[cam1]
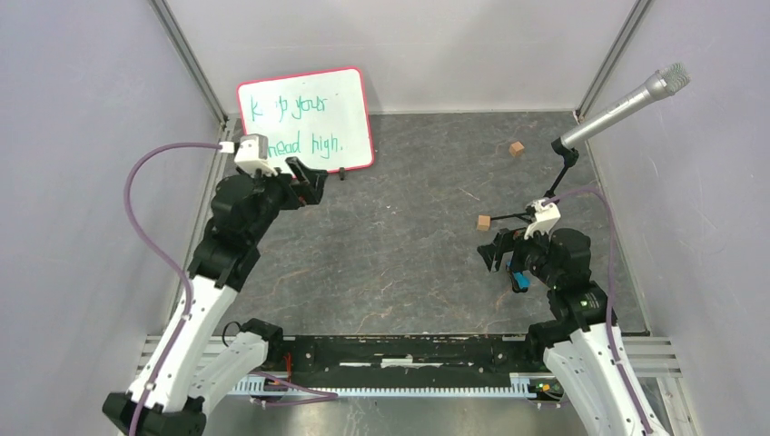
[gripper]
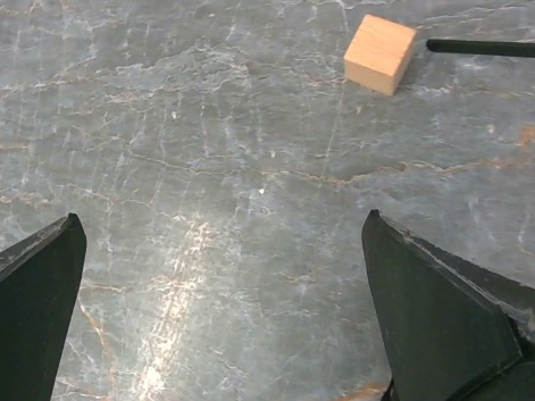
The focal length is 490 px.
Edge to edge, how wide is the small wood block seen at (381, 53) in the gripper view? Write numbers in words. Three centimetres
